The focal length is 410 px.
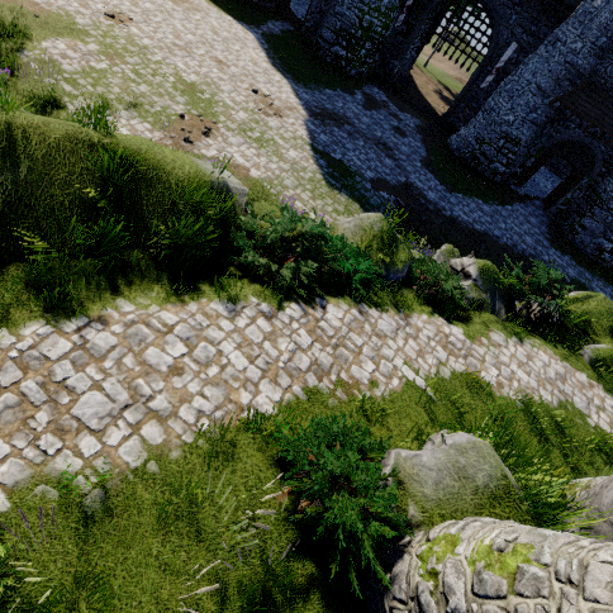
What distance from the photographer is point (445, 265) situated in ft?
40.9

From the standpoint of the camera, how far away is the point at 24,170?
616 centimetres

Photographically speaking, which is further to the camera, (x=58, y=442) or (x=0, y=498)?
(x=58, y=442)

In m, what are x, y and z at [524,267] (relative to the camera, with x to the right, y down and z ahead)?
(10.66, -1.94, 19.90)

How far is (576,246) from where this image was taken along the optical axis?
79.5ft

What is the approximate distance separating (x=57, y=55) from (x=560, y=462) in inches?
785

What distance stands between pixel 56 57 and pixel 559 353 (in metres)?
19.7

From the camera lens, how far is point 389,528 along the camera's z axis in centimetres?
540

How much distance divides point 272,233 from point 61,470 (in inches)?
220

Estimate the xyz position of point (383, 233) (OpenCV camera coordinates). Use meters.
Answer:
(2.18, -2.10, 11.52)

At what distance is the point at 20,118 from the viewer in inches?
248

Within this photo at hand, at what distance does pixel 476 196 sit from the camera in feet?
73.7

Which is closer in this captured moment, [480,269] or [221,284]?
[221,284]

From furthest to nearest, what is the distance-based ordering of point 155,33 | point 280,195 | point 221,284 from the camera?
point 155,33
point 280,195
point 221,284

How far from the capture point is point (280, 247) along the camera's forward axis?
896 centimetres

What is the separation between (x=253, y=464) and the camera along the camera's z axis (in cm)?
580

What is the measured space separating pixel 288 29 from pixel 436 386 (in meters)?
26.3

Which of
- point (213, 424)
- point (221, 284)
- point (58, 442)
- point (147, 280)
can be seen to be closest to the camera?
point (58, 442)

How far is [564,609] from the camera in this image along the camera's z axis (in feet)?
12.3

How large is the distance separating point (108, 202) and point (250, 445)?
15.7 feet

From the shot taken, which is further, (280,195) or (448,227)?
(448,227)

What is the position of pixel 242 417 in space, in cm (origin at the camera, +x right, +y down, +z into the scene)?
(-89, 153, 570)

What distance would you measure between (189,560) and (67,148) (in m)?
6.47
